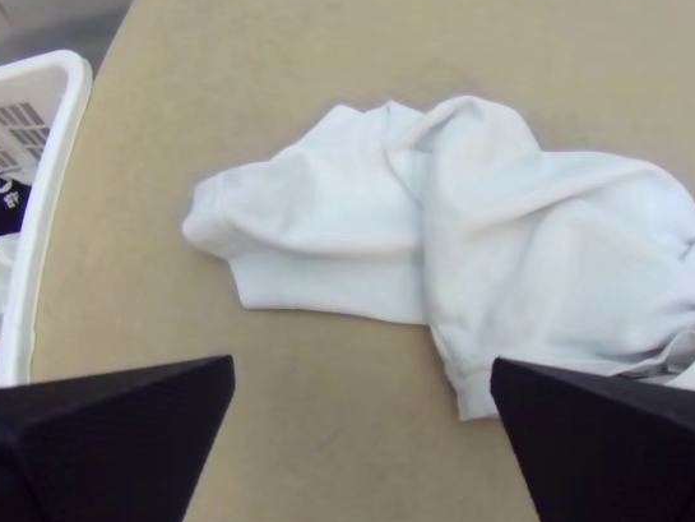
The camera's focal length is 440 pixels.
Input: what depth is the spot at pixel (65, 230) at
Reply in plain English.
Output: 25.3 centimeters.
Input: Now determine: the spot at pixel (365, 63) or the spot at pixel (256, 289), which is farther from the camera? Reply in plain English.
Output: The spot at pixel (365, 63) is farther.
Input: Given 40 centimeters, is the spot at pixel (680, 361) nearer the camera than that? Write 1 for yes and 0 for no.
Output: 1
